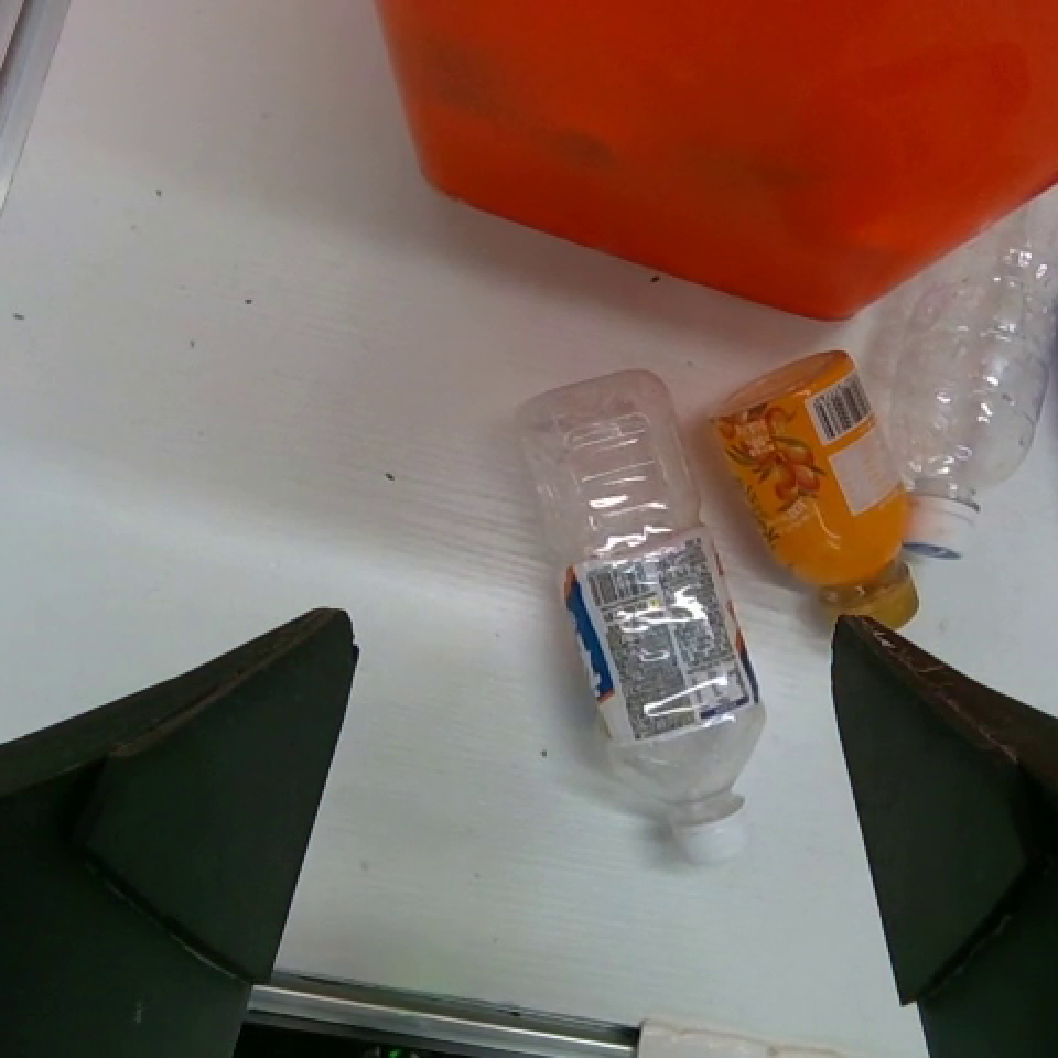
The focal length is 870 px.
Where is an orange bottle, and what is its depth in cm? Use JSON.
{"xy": [825, 486], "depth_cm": 33.9}
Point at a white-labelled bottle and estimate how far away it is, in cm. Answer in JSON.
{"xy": [644, 618], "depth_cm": 32.5}
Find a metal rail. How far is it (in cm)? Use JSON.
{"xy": [437, 1019], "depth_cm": 36.1}
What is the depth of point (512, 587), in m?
0.381
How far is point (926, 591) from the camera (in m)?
0.410
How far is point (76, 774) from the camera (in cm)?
7.8
